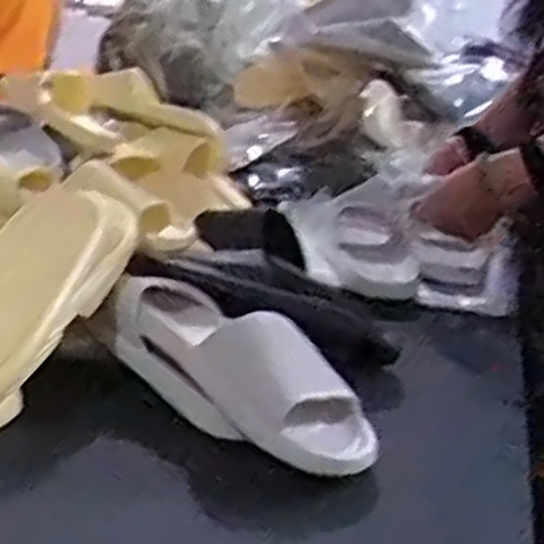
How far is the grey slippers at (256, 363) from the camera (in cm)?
76.3
